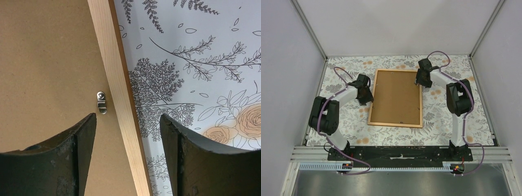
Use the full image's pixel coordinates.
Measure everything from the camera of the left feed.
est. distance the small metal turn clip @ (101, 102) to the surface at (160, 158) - 9.6 cm
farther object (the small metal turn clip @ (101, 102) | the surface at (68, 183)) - The small metal turn clip @ (101, 102)
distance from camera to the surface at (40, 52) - 14.4 cm
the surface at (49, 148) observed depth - 7.3 cm
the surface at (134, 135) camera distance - 15.8 cm
